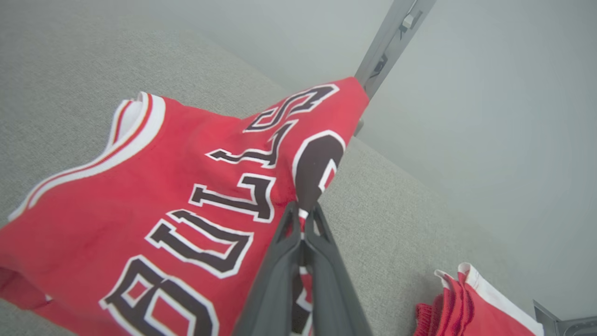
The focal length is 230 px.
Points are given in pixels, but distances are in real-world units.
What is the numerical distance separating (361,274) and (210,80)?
31.2 centimetres

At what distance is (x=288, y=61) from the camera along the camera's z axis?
0.627 m

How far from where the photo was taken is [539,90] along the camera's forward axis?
422 millimetres

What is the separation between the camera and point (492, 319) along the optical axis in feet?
0.670

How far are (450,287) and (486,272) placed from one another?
13.9 centimetres

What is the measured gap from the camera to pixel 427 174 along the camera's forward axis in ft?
2.081

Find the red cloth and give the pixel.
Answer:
[140, 196]

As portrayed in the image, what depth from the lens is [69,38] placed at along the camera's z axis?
0.926ft

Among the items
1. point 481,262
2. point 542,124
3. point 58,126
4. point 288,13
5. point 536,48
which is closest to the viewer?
point 58,126

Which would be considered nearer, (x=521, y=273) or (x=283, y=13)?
(x=521, y=273)

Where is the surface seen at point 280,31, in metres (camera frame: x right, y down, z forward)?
(-0.044, -0.398, 0.588)

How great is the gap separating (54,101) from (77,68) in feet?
0.198

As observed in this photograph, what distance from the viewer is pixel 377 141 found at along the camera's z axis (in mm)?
653

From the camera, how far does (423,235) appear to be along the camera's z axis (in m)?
0.286

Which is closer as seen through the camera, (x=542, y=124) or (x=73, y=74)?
(x=73, y=74)

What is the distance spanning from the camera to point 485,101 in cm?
47.5

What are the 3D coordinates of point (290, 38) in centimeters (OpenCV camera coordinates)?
(-1.7, -37.9, 58.7)

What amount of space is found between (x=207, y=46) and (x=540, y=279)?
105.8cm
